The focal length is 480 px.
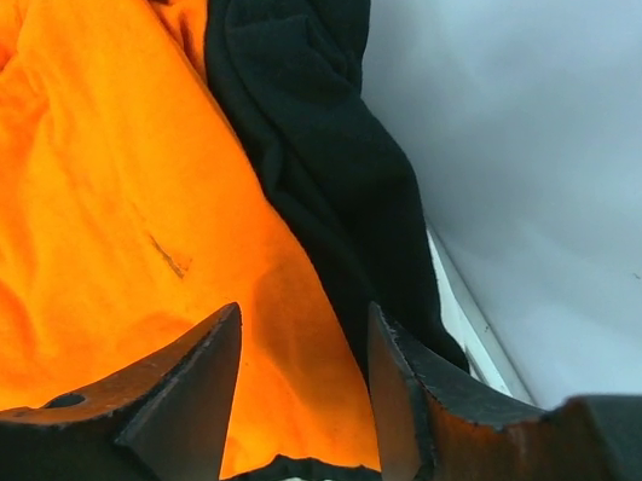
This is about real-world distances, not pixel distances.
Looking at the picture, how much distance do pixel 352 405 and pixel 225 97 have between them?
4.00 inches

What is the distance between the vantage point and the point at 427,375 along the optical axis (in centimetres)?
8.8

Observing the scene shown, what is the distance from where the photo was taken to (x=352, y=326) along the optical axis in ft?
0.479

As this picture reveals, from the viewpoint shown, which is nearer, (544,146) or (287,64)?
(287,64)

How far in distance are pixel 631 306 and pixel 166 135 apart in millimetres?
171

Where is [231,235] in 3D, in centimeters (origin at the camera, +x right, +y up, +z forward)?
(-2.9, 0.2, 15.3)

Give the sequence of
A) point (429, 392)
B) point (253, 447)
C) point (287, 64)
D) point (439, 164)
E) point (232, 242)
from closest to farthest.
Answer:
point (429, 392) < point (287, 64) < point (232, 242) < point (253, 447) < point (439, 164)

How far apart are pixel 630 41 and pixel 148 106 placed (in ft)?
0.448

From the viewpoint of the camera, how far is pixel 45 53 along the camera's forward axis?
0.157 meters

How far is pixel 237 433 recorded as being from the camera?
18.3cm

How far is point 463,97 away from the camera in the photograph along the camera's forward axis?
0.192 meters

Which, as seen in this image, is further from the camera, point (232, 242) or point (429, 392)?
point (232, 242)

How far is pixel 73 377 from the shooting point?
0.189 meters

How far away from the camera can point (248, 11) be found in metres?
0.134

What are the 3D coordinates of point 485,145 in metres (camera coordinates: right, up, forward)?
(0.067, 0.039, 0.195)

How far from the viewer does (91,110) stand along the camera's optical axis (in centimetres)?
16.3

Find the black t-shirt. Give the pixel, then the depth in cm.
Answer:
(310, 127), 13.6 cm

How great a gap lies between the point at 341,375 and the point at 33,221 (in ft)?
0.444
